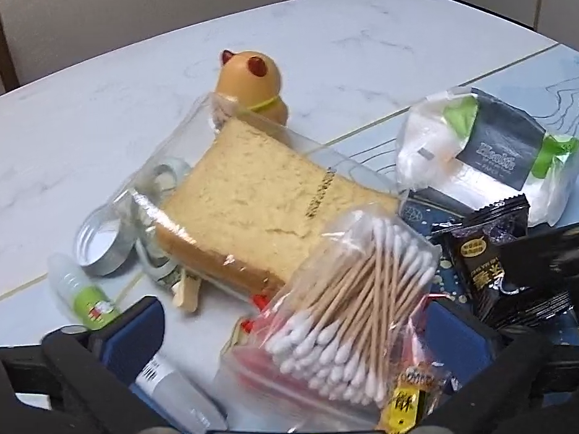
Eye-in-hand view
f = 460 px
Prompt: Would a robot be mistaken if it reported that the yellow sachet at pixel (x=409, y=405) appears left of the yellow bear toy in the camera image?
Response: yes

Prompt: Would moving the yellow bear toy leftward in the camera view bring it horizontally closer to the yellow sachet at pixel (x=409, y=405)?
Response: no

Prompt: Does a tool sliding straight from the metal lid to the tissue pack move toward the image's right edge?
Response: yes

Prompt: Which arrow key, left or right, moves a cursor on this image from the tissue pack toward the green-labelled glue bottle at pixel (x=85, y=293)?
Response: left

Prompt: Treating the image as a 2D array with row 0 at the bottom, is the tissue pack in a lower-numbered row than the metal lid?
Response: no

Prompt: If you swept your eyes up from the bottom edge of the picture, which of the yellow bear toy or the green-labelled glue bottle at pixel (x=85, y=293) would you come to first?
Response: the green-labelled glue bottle

